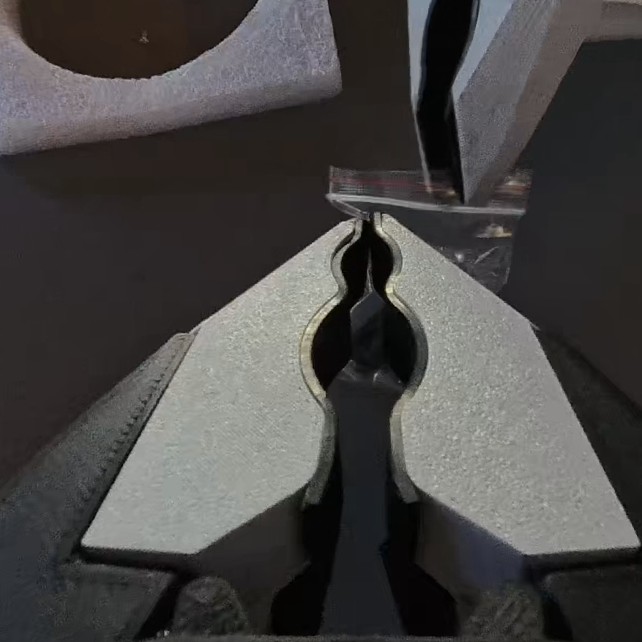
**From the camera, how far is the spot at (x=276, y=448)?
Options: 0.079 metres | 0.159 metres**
0.079 metres

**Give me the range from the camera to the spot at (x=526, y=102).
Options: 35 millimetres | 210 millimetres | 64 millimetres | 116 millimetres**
116 millimetres

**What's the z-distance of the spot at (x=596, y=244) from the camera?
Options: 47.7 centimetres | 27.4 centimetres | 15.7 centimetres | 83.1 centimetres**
15.7 centimetres

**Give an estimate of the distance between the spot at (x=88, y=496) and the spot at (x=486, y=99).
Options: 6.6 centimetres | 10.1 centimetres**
10.1 centimetres

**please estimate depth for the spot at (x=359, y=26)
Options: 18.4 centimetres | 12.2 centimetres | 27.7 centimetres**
18.4 centimetres

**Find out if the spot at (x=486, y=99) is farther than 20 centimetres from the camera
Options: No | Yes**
No

